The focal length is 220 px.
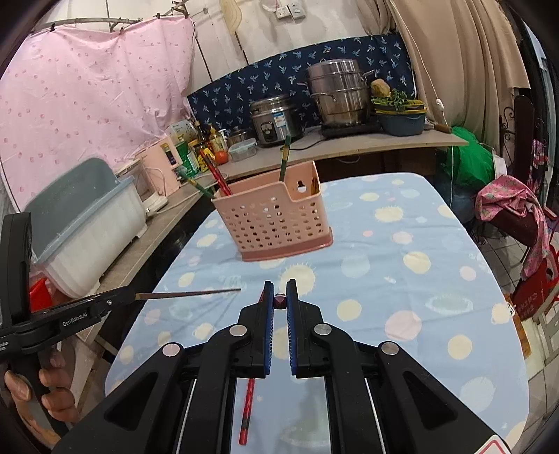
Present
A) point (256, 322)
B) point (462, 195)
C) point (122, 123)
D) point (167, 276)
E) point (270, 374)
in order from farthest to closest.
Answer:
point (462, 195) > point (122, 123) > point (167, 276) > point (270, 374) > point (256, 322)

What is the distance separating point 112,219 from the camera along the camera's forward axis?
454mm

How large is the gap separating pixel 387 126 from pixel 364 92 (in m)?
0.201

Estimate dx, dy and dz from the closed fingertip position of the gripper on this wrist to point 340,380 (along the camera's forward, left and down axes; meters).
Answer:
(-0.076, -0.017, 0.008)

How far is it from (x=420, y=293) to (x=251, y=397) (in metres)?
0.260

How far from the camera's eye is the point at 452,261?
26.1 cm

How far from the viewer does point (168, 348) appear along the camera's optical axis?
63 mm

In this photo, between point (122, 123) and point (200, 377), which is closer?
point (200, 377)

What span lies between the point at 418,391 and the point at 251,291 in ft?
1.098

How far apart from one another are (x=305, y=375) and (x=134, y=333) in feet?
1.488

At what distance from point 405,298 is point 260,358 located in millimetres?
258

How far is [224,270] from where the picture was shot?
42.9cm

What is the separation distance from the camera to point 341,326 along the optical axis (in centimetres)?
25.7

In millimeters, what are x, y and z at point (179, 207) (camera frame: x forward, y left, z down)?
(664, 338, -92)

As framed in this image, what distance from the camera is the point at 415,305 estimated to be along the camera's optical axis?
0.237 m

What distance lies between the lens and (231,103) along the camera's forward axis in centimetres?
119.6

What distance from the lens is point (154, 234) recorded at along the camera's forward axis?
0.546 meters

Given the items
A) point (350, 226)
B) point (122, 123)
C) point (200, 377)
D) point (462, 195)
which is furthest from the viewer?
point (462, 195)

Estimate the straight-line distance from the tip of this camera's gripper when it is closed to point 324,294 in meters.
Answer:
0.197

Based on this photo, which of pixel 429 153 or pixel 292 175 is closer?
pixel 292 175

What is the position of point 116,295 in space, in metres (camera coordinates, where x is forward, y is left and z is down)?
(0.161, 0.162, 0.059)

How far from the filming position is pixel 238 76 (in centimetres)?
106.0

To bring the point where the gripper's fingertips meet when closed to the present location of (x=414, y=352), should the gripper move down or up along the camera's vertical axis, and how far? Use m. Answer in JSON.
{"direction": "down", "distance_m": 0.101}

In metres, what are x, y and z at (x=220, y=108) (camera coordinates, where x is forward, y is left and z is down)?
(1.226, 0.404, -0.841)

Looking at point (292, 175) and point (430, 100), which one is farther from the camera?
point (430, 100)

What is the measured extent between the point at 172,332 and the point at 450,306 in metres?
0.445

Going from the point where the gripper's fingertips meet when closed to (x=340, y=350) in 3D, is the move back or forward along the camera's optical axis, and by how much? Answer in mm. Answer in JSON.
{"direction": "back", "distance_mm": 63}
